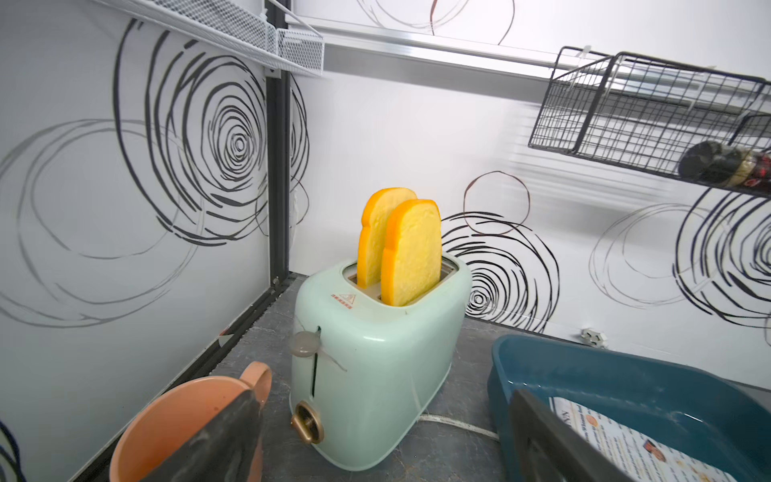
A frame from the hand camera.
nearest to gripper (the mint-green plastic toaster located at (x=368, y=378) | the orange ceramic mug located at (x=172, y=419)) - The mint-green plastic toaster.
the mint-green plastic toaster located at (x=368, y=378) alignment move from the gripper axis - Left by 0.5 inches / down by 4.0 inches.
